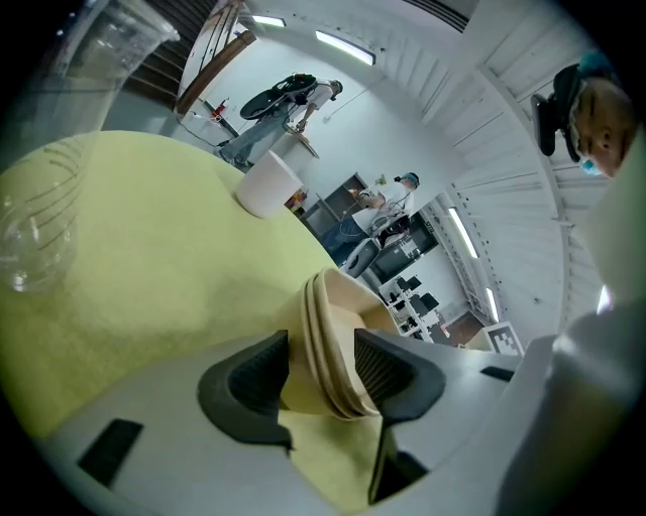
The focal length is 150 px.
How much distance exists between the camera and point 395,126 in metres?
1.63

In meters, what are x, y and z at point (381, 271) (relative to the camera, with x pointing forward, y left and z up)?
(4.646, -1.883, -0.432)

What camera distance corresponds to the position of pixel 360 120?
1701mm

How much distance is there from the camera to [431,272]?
13.921 feet

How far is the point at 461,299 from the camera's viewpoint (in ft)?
14.00

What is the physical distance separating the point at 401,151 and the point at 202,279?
2501mm

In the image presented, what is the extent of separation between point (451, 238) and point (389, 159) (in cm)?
290.3

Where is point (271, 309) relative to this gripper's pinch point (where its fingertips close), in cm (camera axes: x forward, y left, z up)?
(4.1, 6.1, -0.1)

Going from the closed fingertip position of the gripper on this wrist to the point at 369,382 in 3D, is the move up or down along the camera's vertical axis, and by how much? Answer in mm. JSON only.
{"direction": "down", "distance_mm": 25}

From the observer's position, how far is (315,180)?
2.04 metres

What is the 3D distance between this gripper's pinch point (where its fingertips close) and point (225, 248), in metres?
0.13

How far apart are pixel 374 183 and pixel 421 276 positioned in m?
3.80

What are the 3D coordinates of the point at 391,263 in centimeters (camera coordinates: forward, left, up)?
(455.1, -218.3, -17.4)

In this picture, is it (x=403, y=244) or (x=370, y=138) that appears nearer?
(x=370, y=138)

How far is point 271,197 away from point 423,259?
5.12 m

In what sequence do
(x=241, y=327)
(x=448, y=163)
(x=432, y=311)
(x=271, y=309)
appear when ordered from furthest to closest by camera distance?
(x=432, y=311) > (x=448, y=163) > (x=271, y=309) > (x=241, y=327)

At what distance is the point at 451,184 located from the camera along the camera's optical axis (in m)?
2.19

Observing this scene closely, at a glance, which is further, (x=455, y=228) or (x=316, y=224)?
(x=455, y=228)

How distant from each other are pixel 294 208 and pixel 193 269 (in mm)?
1998

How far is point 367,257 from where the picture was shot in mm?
1535

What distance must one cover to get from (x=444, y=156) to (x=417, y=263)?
335.3 centimetres

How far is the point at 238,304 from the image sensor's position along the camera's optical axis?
12.2 cm

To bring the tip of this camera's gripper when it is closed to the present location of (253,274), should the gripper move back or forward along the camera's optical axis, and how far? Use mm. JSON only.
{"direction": "forward", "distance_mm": 53}

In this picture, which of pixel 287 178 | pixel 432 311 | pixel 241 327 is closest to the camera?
pixel 241 327

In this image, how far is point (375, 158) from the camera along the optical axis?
5.945 ft

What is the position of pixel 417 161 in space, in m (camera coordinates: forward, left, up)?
(1.710, -1.329, 1.341)

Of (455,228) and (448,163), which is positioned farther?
(455,228)
